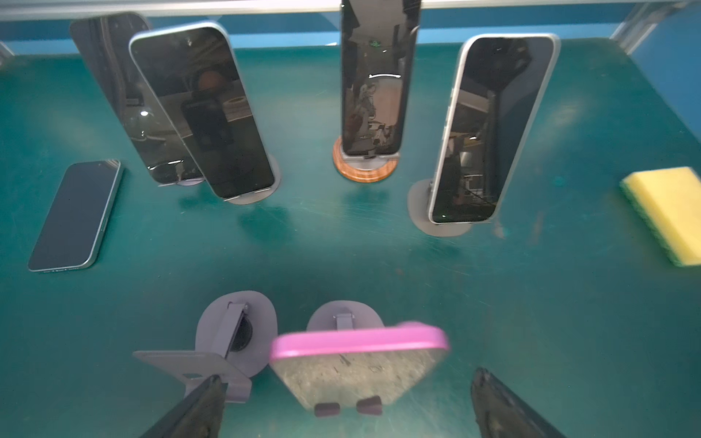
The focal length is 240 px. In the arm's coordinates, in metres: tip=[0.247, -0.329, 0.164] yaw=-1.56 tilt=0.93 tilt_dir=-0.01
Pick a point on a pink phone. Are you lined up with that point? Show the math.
Pink phone: at (390, 359)
Spot straight below the gripper: (338, 377)
Offset right in the picture ~ 0.021 m
Offset up in the picture ~ 0.008 m
Picture right, in the arm's axes = (cos(yaw), sin(yaw)) = (cos(-1.56), sin(-1.56)) = (0.011, -1.000)
Picture up, in the arm's axes = (-sin(yaw), cos(yaw)) = (1.000, 0.011)
Move = offset right * picture right + offset up * picture up = 0.021 * (0.011, -1.000) + 0.008 * (1.000, 0.011) = (0.008, -0.021) m
New position = tip + move = (0.247, -0.329) + (0.008, -0.021) = (0.255, -0.350) m
Distance to move = sqrt(0.008**2 + (-0.021)**2) = 0.022 m
Lined up (within 0.02 m)? 0.022 >= 0.02, so no
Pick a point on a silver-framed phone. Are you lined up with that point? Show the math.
Silver-framed phone: at (480, 102)
Spot straight below the gripper: (338, 377)
Offset right in the picture ~ 0.106 m
Offset up in the picture ~ 0.173 m
Picture right, in the arm's axes = (cos(yaw), sin(yaw)) = (cos(-1.56), sin(-1.56)) = (0.011, -1.000)
Picture up, in the arm's axes = (-sin(yaw), cos(yaw)) = (1.000, 0.011)
Move = offset right * picture right + offset up * picture up = 0.106 * (0.011, -1.000) + 0.173 * (1.000, 0.011) = (0.174, -0.104) m
New position = tip + move = (0.247, -0.329) + (0.174, -0.104) = (0.421, -0.433) m
Distance to move = sqrt(0.174**2 + (-0.104)**2) = 0.203 m
Lined up (within 0.02 m)? 0.203 >= 0.02, so no
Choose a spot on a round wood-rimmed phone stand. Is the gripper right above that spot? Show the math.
Round wood-rimmed phone stand: at (363, 171)
Spot straight below the gripper: (338, 377)
Offset right in the picture ~ 0.032 m
Offset up in the picture ~ 0.221 m
Picture right, in the arm's axes = (cos(yaw), sin(yaw)) = (cos(-1.56), sin(-1.56)) = (0.011, -1.000)
Picture up, in the arm's axes = (-sin(yaw), cos(yaw)) = (1.000, 0.011)
Move = offset right * picture right + offset up * picture up = 0.032 * (0.011, -1.000) + 0.221 * (1.000, 0.011) = (0.221, -0.030) m
New position = tip + move = (0.247, -0.329) + (0.221, -0.030) = (0.468, -0.359) m
Distance to move = sqrt(0.221**2 + (-0.030)**2) = 0.223 m
Lined up (within 0.02 m)? 0.223 >= 0.02, so no
